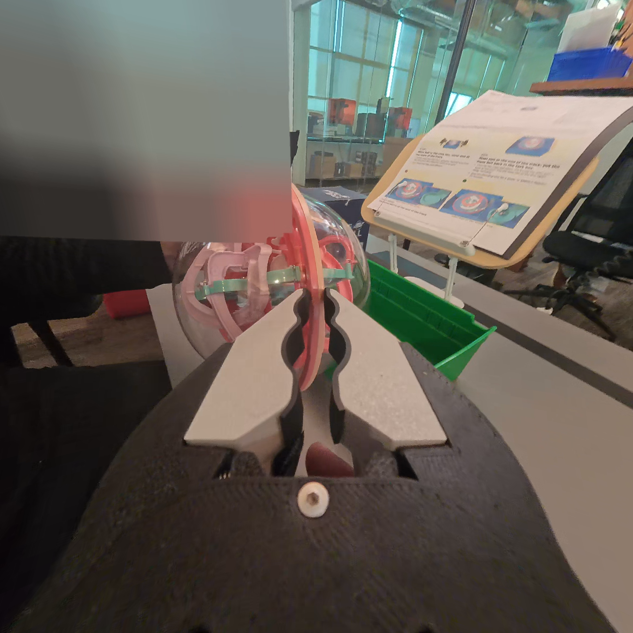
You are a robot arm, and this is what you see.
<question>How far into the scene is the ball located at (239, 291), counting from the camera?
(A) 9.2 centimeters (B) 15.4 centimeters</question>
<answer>(B) 15.4 centimeters</answer>
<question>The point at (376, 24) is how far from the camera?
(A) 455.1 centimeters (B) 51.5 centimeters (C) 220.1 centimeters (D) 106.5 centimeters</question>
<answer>(A) 455.1 centimeters</answer>
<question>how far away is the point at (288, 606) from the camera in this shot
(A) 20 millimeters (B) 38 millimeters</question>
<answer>(B) 38 millimeters</answer>
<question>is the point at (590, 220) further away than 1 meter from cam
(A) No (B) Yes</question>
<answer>(B) Yes</answer>
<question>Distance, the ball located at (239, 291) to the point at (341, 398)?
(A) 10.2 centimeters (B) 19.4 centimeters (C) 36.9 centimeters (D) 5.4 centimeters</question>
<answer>(A) 10.2 centimeters</answer>
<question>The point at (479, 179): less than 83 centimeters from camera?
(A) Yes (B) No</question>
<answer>(A) Yes</answer>
